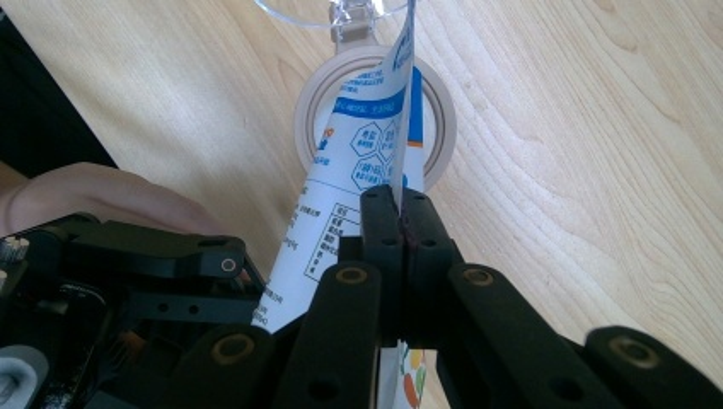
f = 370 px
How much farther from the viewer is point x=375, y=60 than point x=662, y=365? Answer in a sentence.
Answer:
Point x=375, y=60 is 12.0 centimetres farther back.
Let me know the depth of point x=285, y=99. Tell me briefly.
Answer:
26.5 centimetres or so.
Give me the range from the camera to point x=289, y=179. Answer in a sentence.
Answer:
That's 27.0 centimetres.
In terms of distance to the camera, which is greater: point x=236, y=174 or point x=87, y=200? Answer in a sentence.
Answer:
Point x=236, y=174 is further.
